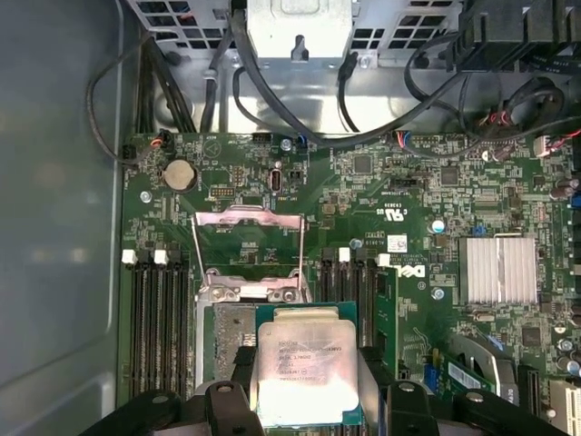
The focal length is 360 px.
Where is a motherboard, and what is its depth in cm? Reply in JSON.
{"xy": [467, 235], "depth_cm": 23.7}
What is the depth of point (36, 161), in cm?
16.4
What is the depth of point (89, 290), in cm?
20.9
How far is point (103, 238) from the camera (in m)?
0.225
